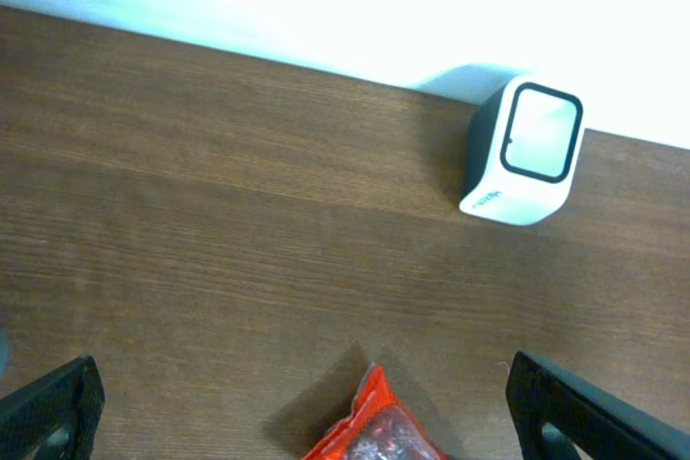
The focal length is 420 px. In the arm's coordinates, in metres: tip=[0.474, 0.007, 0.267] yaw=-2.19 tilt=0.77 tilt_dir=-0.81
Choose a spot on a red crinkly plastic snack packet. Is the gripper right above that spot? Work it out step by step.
Red crinkly plastic snack packet: at (378, 435)
Spot straight below the gripper: (245, 364)
Error right in the picture ≈ 0.107 m
Error up in the picture ≈ -0.053 m
Picture right, in the arm's axes = (cos(yaw), sin(yaw)) = (cos(-2.19), sin(-2.19)) = (-0.580, -0.814)
Picture up, in the arm's axes = (-sin(yaw), cos(yaw)) = (0.814, -0.580)
Move = error right × picture right + error up × picture up = 0.107 × (-0.580, -0.814) + (-0.053) × (0.814, -0.580) = (-0.105, -0.056) m
Target = tip + move = (0.474, 0.007) + (-0.105, -0.056) = (0.369, -0.049) m
Distance to move = √((-0.105)² + (-0.056)²) = 0.119 m
Lined up (within 0.02 m)? 0.119 ≥ 0.02, so no
